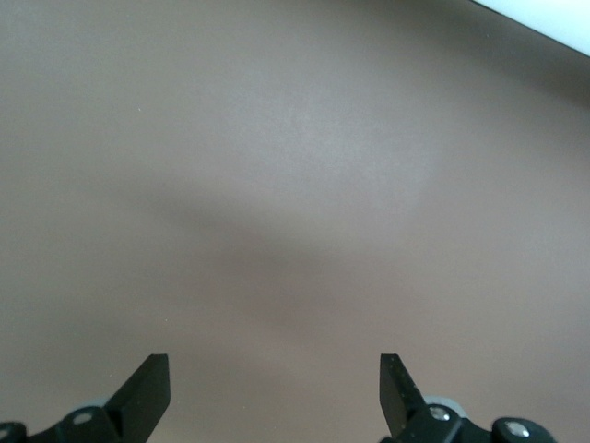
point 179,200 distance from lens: 18.7 inches
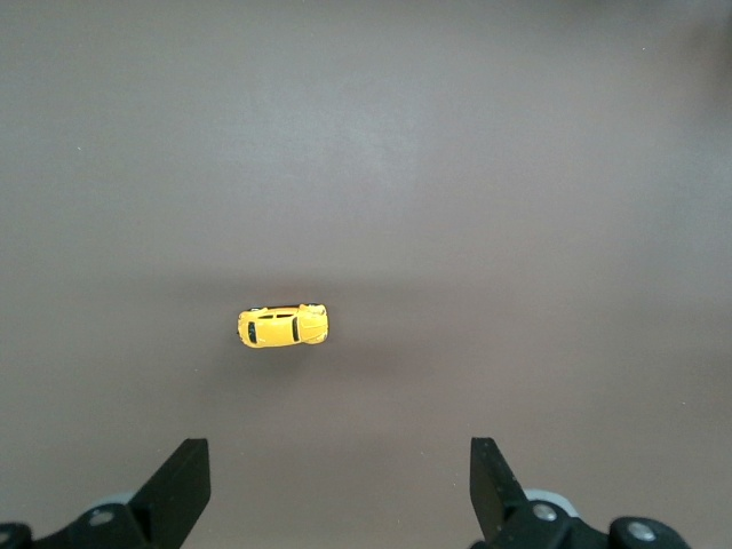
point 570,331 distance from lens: 23.2 inches
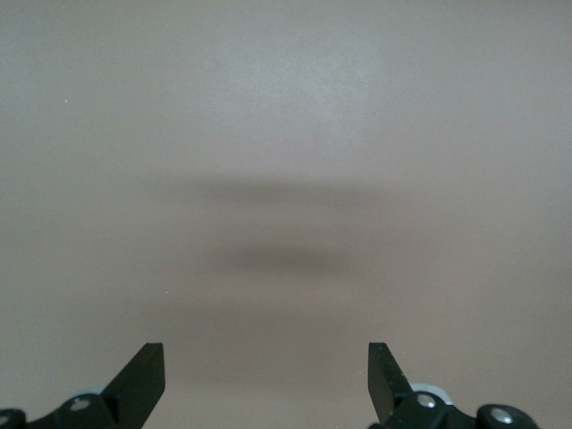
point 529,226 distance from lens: 18.3 inches
